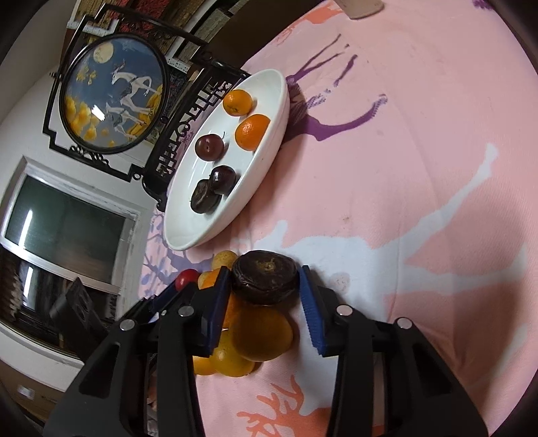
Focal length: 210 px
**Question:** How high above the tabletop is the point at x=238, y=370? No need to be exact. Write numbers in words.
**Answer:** two centimetres

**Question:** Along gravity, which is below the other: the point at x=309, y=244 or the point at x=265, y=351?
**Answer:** the point at x=309, y=244

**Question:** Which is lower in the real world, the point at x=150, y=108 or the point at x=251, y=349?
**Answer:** the point at x=251, y=349

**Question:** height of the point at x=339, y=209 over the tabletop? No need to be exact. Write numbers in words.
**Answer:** zero centimetres

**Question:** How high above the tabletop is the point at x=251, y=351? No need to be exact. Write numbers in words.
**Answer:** three centimetres

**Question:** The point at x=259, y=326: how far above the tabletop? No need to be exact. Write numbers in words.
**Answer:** three centimetres

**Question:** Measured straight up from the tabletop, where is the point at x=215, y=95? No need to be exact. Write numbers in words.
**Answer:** three centimetres

